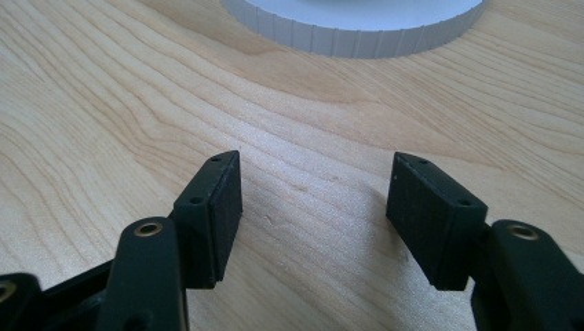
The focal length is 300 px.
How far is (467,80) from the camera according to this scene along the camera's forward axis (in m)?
0.139

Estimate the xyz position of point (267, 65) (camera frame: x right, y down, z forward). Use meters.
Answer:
(-0.011, -0.048, 0.143)

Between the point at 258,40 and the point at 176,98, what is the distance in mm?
52

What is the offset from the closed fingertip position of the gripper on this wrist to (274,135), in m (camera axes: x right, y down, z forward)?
(-0.016, -0.019, 0.011)

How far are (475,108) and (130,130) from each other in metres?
0.149

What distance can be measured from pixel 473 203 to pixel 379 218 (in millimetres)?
42

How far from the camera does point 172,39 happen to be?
0.500 feet

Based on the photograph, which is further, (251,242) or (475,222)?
(251,242)

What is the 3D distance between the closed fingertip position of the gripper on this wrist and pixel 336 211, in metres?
0.013

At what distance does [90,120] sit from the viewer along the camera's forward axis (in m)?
0.127

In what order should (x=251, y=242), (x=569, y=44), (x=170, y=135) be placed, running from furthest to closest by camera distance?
1. (x=569, y=44)
2. (x=170, y=135)
3. (x=251, y=242)

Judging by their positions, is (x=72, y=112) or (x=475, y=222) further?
(x=72, y=112)

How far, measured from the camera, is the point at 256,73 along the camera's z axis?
0.141m

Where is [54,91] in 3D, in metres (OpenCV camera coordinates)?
(-0.108, -0.033, 0.135)

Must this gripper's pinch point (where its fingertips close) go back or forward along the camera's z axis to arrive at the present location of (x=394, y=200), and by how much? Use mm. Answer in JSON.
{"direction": "back", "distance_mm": 17}

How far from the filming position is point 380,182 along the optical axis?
11.3cm

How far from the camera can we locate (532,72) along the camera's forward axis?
0.468ft

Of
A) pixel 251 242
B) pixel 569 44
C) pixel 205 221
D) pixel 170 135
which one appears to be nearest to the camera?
pixel 205 221

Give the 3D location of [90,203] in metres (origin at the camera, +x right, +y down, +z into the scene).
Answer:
(-0.074, 0.014, 0.109)

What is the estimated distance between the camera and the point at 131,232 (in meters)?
0.062

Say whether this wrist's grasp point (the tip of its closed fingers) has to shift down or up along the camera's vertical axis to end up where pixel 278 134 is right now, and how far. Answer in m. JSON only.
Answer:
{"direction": "up", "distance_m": 0.019}

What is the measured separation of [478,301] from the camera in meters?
0.064

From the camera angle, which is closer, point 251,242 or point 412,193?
point 412,193

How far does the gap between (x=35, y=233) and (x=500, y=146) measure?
178 millimetres

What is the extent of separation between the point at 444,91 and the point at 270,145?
8.3 cm

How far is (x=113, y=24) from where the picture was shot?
15.8 centimetres

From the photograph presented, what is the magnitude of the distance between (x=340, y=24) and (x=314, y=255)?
102mm
